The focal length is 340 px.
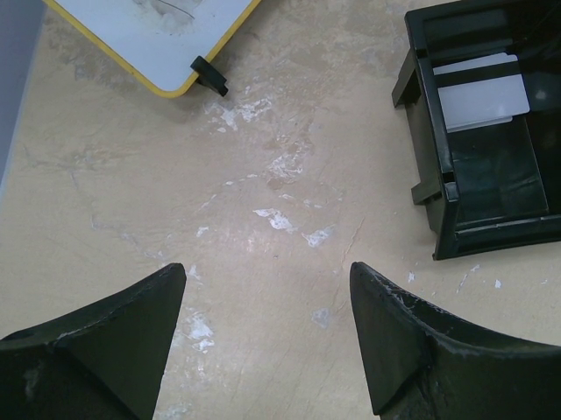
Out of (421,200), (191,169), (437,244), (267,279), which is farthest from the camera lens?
(191,169)

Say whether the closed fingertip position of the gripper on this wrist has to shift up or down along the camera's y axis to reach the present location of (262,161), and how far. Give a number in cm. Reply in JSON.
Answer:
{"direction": "up", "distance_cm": 7.3}

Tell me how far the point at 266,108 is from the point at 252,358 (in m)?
0.230

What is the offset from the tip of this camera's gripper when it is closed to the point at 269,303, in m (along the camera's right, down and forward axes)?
(-0.005, 0.055, 0.155)

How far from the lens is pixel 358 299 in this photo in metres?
0.131

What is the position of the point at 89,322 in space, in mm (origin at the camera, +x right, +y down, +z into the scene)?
(-46, 26, 80)

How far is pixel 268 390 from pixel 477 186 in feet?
0.833

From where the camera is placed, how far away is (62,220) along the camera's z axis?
335 mm

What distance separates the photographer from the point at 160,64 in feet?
0.962

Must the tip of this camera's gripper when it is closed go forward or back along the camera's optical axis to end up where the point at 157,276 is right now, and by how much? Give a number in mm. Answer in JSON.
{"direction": "back", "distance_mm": 29}

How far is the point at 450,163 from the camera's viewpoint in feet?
0.728

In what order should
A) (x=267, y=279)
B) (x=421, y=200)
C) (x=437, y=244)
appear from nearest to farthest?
(x=437, y=244)
(x=421, y=200)
(x=267, y=279)

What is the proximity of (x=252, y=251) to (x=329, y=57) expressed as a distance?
0.198 metres

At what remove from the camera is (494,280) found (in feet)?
0.935

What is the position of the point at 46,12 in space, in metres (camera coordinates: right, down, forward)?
(-0.260, -0.219, 0.368)

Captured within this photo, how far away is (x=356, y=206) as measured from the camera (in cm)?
30.5

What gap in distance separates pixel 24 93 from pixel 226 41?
0.231 m

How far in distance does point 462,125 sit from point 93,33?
12.50 inches

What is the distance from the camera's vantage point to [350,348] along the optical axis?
0.291 meters

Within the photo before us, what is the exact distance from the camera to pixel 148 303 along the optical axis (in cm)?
10.5

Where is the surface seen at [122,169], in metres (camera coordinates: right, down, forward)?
(-0.160, -0.043, 0.334)

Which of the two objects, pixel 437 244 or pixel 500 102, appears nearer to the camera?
pixel 437 244

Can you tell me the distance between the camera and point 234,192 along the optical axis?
1.046 ft

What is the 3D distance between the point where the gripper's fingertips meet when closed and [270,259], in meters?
0.160

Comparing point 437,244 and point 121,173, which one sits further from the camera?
point 121,173

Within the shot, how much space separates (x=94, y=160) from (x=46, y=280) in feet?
0.414
